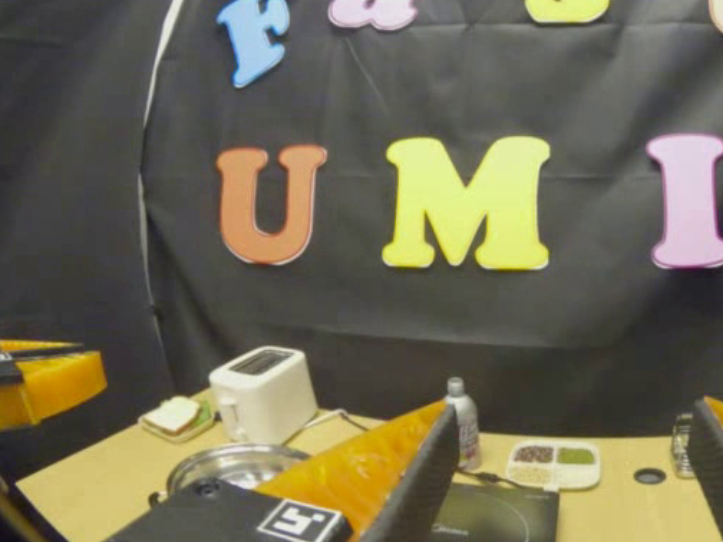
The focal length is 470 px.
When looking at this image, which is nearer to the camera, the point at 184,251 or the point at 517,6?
the point at 517,6

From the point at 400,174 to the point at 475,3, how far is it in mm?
520

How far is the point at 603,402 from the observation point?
2.688ft

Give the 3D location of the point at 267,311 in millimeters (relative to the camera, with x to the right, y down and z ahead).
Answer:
(-245, 115, 1153)

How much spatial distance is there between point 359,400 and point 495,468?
41.4 centimetres

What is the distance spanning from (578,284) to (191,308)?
1040mm

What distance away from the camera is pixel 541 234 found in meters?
0.862

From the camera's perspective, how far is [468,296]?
931 millimetres

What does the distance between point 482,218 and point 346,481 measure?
86.6cm

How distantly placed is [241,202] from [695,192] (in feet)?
3.475

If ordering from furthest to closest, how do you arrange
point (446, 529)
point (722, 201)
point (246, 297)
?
point (246, 297) → point (722, 201) → point (446, 529)

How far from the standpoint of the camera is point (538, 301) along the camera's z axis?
2.833 feet

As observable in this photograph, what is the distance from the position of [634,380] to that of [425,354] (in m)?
0.443

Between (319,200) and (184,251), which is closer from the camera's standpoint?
(319,200)

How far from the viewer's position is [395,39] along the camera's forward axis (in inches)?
40.18

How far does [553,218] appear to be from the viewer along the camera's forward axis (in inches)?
33.47

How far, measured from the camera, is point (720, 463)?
0.087 metres

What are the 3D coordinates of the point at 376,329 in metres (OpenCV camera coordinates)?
(0.029, 0.143, 1.027)

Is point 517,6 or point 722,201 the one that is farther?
point 517,6

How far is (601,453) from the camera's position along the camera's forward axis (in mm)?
679

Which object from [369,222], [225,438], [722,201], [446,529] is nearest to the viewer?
[446,529]

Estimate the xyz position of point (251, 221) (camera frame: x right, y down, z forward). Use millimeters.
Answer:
(-290, -130, 1161)

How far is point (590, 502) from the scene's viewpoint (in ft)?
1.813
